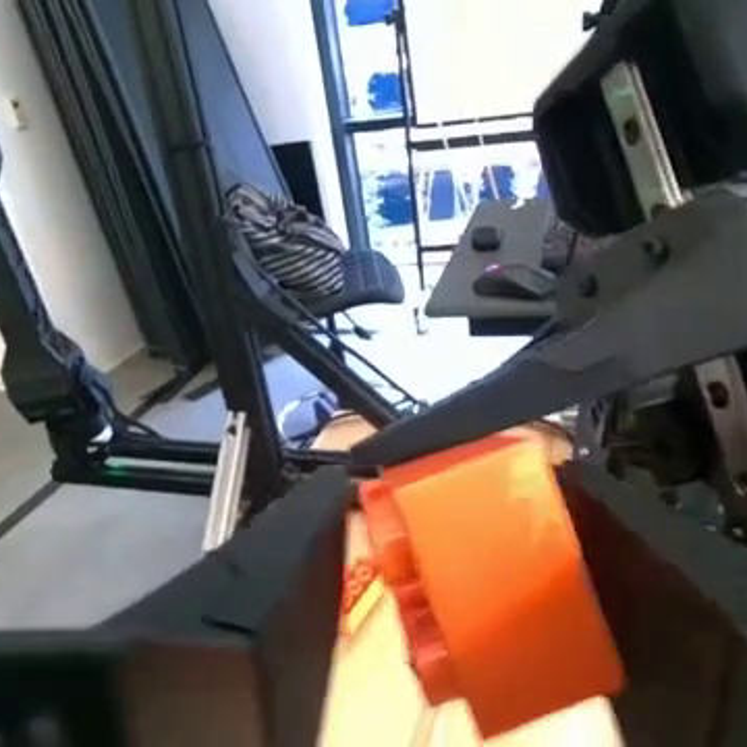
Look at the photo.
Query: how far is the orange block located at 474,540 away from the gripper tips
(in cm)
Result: 2.2 centimeters
